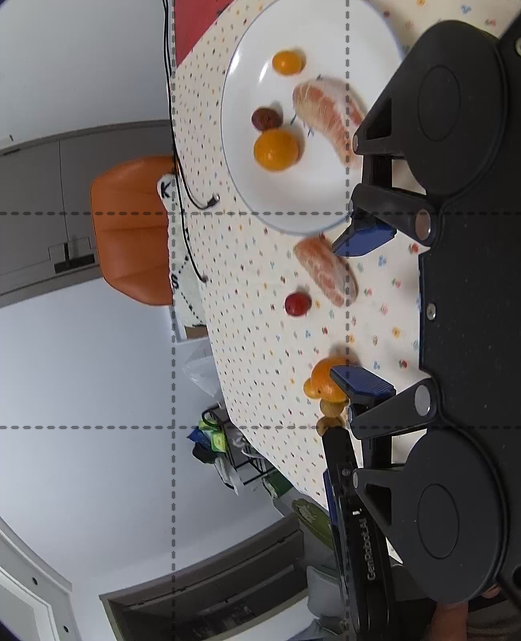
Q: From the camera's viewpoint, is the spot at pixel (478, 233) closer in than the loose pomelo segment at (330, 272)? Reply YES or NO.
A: YES
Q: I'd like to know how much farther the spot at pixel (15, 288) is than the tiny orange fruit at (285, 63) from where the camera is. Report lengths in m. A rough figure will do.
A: 1.05 m
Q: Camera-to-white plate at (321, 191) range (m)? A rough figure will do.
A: 0.22 m
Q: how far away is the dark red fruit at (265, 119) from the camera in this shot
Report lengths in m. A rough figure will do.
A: 0.22 m
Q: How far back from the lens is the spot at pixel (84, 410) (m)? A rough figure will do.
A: 1.54 m
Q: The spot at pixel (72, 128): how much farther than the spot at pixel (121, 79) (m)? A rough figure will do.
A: 0.28 m
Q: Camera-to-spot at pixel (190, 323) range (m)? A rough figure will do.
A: 0.94 m
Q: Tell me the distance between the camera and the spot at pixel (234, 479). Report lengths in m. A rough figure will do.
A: 1.90 m
